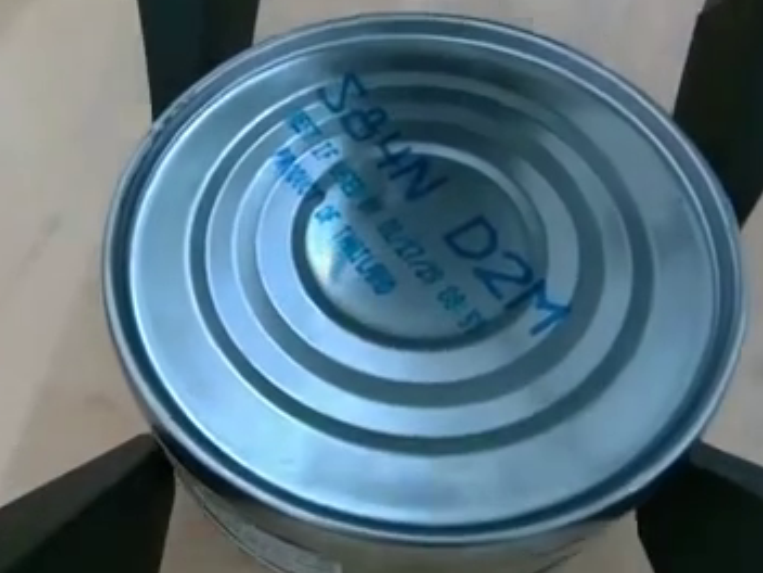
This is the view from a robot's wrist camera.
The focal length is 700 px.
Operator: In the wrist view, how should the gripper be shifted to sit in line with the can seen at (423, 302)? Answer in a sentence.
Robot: The alignment correction needed for the can seen at (423, 302) in the gripper's own frame is 0.0 inches to the right and 1.2 inches up.
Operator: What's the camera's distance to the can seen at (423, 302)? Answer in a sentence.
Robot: The can seen at (423, 302) has a depth from the camera of 3.3 inches.
